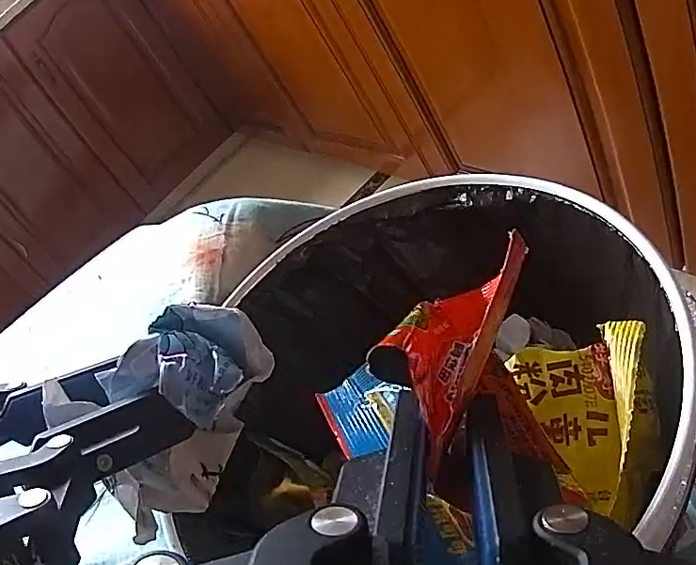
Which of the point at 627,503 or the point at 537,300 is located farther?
the point at 537,300

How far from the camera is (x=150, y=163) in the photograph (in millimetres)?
1542

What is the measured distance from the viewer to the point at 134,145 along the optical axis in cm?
149.9

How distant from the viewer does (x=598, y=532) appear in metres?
0.074

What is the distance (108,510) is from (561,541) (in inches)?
9.74

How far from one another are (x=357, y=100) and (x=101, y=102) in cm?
84.6

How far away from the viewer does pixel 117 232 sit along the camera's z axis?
5.129ft

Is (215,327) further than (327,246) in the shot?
No

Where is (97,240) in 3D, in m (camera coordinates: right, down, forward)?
(-0.717, -0.112, 1.540)

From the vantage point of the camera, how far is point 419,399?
0.401 feet

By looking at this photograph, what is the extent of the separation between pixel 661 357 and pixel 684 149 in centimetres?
43.7

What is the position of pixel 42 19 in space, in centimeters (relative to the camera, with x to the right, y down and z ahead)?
(-81.1, -65.0, 123.2)

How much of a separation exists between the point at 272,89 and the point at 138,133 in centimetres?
52.0

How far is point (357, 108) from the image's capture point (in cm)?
95.9

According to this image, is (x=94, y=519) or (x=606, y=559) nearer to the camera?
(x=606, y=559)

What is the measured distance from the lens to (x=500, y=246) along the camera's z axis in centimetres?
24.5

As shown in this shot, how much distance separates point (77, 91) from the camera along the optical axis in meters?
1.361
